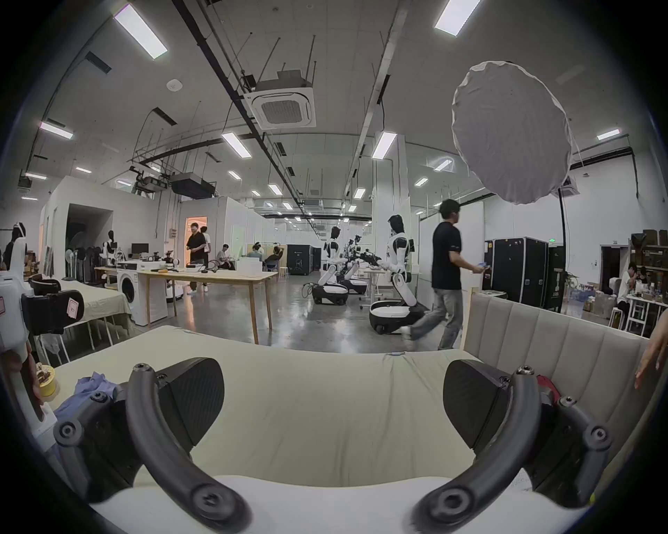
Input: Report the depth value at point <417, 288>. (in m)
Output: 3.86 m
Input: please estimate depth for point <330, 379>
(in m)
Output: 0.75 m
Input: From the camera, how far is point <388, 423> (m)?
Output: 0.48 m
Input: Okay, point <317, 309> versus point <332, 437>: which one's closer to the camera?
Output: point <332, 437>
